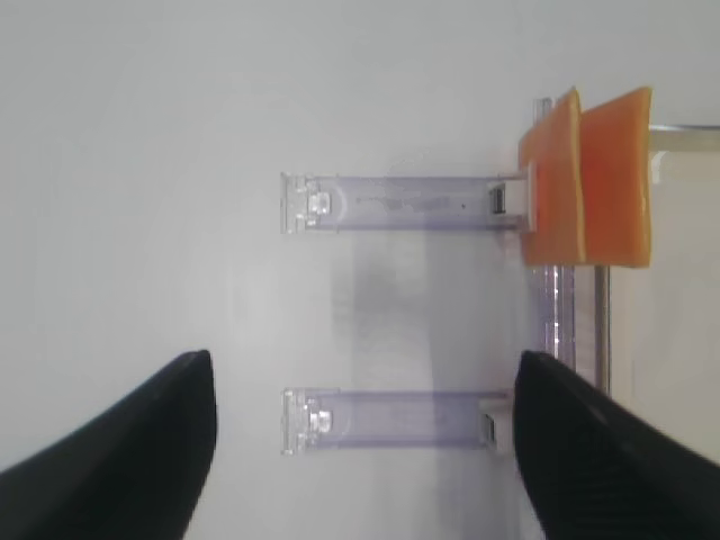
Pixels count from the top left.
The cheese at column 586, row 179 vs point column 100, row 53: is the first one nearer the camera? (yes/no)
Answer:
Yes.
Can you tell how much farther the camera is from point column 696, row 113 than from point column 567, row 462?
Answer:
Approximately 271 mm.
what depth is point column 41, row 440 at
Answer:
Approximately 356 mm.
How far from the camera would you say point column 51, row 320 is?
Answer:
Approximately 359 mm.
